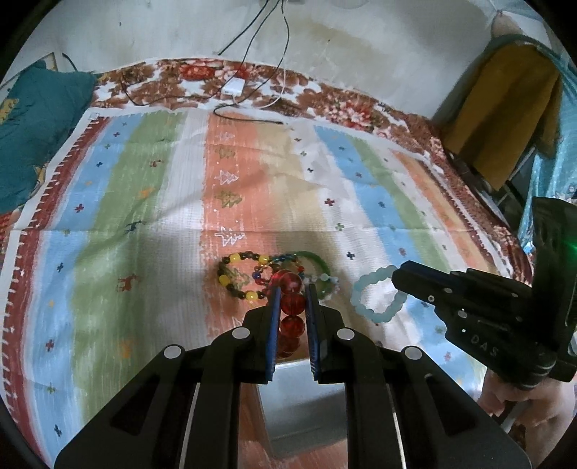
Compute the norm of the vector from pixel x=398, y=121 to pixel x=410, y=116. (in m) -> 0.144 metres
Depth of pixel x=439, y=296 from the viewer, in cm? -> 12.4 centimetres
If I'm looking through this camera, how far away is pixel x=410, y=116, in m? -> 0.936 metres
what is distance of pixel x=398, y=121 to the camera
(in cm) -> 89.0 centimetres
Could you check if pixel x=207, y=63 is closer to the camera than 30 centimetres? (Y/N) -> N
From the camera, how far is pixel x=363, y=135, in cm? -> 72.6 centimetres
